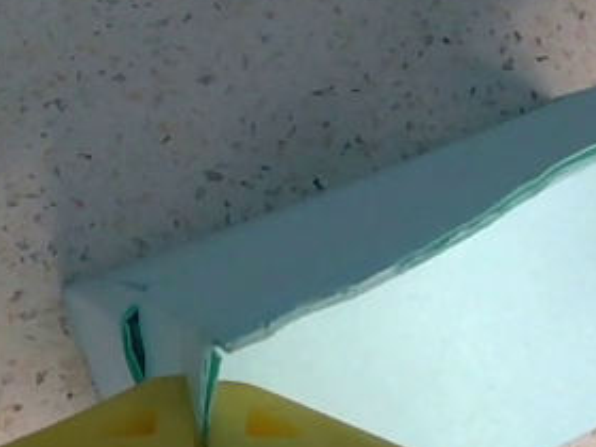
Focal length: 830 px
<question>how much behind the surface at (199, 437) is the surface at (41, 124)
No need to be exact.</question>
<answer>About 130 mm further away.</answer>
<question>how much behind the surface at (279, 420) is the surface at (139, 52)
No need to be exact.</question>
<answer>About 134 mm further away.</answer>
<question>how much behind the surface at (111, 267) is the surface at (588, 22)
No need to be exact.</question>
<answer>About 53 mm further away.</answer>
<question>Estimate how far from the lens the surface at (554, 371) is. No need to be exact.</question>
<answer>I'd estimate 137 mm.</answer>
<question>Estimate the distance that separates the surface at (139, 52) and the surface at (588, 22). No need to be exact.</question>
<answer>142 mm or so.</answer>
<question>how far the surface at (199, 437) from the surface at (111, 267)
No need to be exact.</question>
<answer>Roughly 139 mm.</answer>
